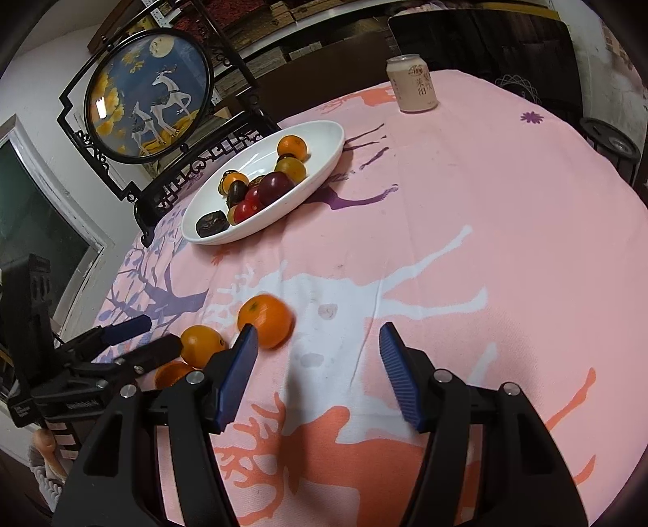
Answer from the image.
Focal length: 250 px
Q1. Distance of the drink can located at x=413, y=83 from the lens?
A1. about 270mm

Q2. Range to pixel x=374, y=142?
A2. about 288mm

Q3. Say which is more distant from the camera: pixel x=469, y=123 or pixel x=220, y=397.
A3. pixel x=469, y=123

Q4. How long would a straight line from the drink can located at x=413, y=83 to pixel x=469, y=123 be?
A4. about 105mm

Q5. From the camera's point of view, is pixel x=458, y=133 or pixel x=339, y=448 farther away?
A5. pixel x=458, y=133

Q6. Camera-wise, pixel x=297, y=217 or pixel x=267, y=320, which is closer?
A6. pixel x=267, y=320

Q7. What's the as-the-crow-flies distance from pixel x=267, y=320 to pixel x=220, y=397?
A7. about 89mm

